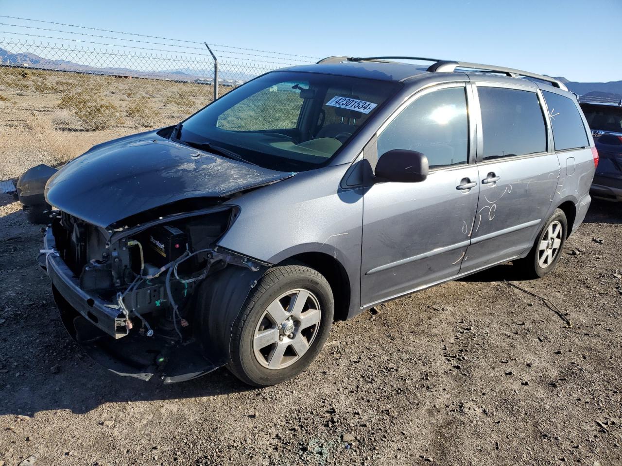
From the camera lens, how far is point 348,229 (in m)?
3.02

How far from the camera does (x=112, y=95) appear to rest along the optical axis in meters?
26.8

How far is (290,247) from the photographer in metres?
2.75

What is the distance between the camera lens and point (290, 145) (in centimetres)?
342

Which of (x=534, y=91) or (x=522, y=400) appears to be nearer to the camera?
(x=522, y=400)

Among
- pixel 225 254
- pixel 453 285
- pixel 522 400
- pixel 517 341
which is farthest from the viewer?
pixel 453 285

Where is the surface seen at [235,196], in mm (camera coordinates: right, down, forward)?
(-424, -203, 2729)

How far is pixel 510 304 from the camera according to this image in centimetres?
459

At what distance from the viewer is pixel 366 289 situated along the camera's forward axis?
330 centimetres

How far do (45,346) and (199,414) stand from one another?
4.12 feet

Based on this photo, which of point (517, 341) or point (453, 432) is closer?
point (453, 432)

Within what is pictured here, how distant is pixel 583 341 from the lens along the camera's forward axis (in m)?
4.02

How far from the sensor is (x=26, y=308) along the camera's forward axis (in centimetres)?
365

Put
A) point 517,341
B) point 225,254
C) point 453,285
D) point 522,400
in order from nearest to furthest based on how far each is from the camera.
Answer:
point 225,254
point 522,400
point 517,341
point 453,285

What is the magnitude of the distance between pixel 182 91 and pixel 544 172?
2750 cm

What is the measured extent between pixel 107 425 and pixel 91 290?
74 cm

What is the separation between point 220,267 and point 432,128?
186 cm

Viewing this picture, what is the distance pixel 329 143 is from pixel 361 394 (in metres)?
1.65

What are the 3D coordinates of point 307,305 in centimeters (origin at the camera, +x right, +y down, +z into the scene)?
(-2, 46, 307)

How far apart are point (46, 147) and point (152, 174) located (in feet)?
26.0

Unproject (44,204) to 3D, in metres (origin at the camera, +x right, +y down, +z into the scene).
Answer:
(-2.20, -0.24, 4.03)

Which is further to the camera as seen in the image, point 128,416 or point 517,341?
point 517,341

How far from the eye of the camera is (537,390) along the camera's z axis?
3.29 m
